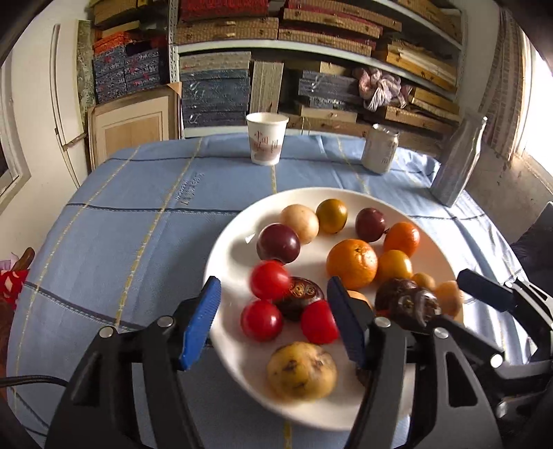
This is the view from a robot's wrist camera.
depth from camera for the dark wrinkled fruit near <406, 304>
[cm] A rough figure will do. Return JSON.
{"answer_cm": 12}
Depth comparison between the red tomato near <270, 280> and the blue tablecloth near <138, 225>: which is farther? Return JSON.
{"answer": "blue tablecloth"}
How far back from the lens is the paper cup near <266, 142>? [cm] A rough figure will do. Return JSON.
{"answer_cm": 34}
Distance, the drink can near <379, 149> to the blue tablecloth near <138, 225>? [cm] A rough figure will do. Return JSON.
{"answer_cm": 42}
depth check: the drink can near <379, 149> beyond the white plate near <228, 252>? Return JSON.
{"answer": true}
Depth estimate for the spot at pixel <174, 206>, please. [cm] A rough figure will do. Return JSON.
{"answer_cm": 27}
